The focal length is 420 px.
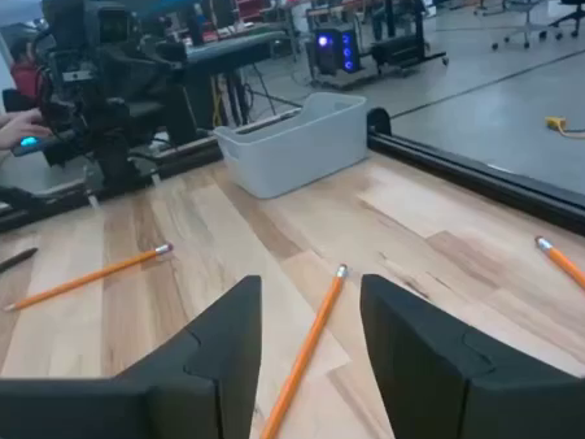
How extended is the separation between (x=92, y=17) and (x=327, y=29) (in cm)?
464.0

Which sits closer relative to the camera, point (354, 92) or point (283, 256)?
point (283, 256)

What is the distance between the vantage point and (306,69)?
206.17 inches

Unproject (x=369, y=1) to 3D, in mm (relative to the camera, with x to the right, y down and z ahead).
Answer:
(866, -2471, 4804)

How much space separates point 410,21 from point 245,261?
5.236 m

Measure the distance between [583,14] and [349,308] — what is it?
19.618ft

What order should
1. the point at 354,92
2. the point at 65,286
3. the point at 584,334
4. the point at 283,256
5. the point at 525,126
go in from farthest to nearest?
the point at 354,92
the point at 525,126
the point at 65,286
the point at 283,256
the point at 584,334

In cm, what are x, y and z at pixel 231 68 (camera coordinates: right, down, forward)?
(-17.3, -42.5, 117.7)

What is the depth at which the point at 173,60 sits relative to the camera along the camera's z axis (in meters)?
0.591

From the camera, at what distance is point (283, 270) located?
40.4 cm

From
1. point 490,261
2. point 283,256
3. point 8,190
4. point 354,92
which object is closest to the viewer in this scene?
point 490,261

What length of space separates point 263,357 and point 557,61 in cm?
474.0

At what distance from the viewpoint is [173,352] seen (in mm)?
66

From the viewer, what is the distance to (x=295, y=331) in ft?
1.078

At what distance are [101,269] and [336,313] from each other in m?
0.292

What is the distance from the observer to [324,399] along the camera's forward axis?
269 mm

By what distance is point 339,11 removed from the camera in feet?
16.254

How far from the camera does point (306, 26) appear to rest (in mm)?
5088

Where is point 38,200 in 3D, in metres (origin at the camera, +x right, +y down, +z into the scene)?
(-0.409, -0.030, 0.656)

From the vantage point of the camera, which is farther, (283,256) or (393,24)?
(393,24)

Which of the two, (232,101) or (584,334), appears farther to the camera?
(232,101)

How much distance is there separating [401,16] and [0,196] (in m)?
5.111

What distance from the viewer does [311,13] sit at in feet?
16.524
